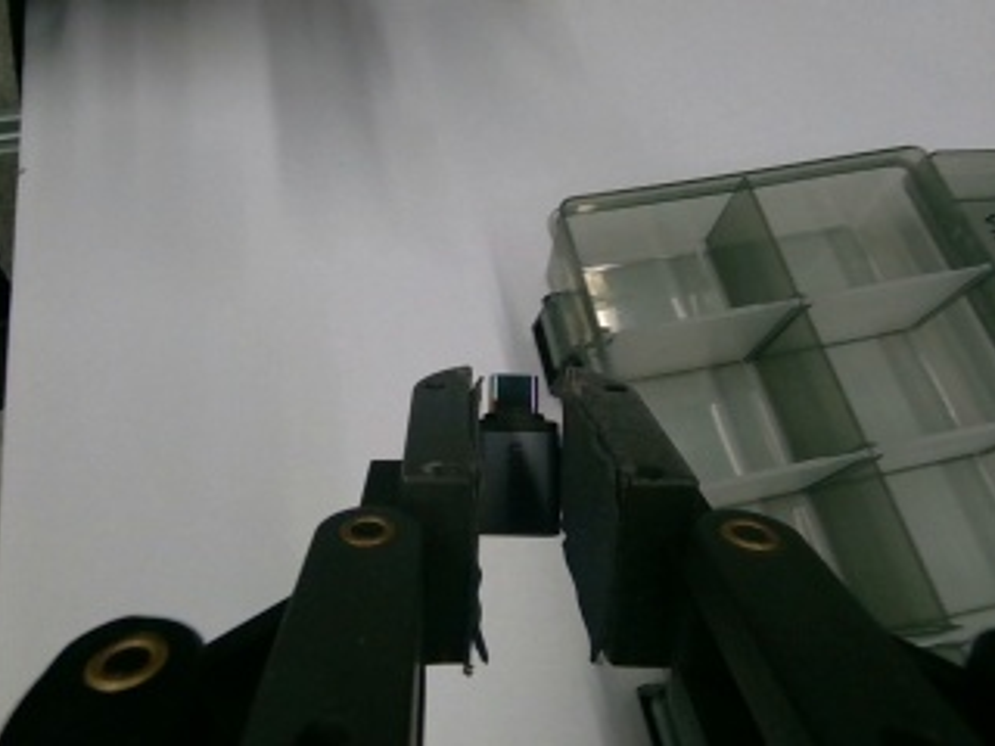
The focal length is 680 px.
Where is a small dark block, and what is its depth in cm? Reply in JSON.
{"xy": [514, 452], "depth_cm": 9.1}
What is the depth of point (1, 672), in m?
0.199
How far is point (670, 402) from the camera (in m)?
0.233
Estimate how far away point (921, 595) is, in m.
0.177
